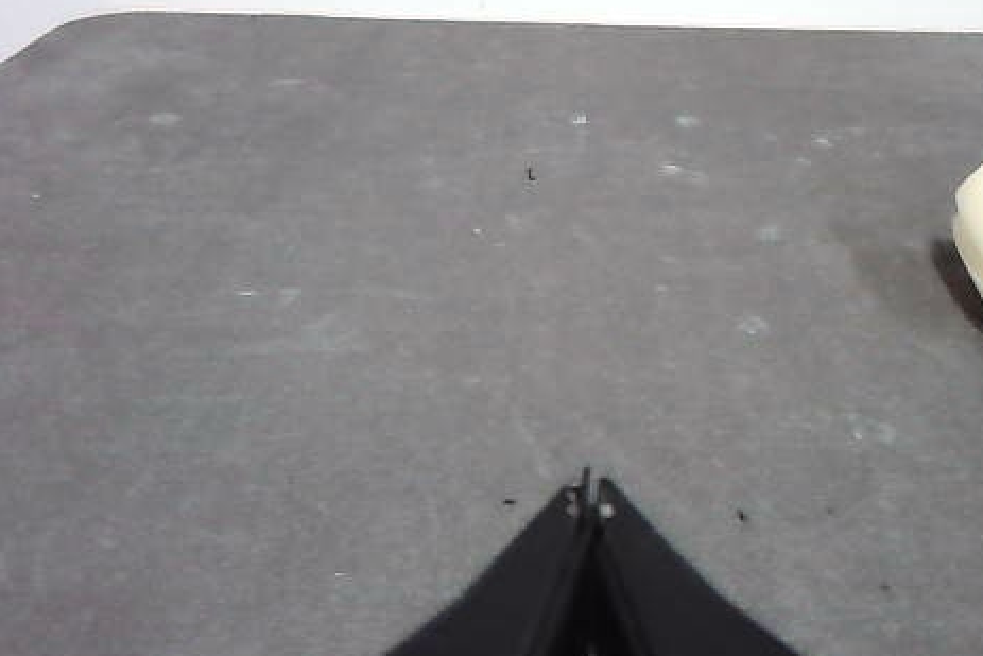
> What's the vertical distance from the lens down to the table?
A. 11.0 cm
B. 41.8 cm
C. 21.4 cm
C
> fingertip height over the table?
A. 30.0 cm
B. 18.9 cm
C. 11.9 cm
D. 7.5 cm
C
